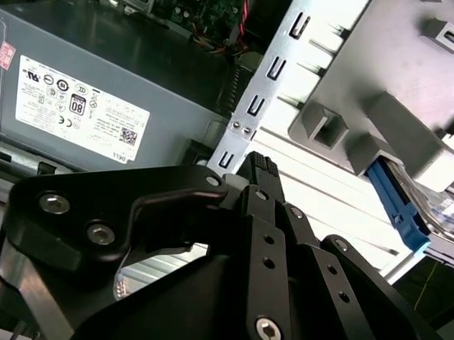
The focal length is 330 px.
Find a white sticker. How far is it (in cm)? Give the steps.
Position in the image: (57, 104)
Endpoints: (18, 87), (141, 139)
Size in the image = √((141 - 18)² + (139 - 87)²) = 134 px
Physical size ≈ 7.7 cm
Depth = focal length · physical size / size in the image = 330 · 7.7 / 134 = 19.0 cm
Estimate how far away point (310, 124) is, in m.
0.334
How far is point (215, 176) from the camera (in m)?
0.119
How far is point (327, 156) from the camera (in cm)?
37.5
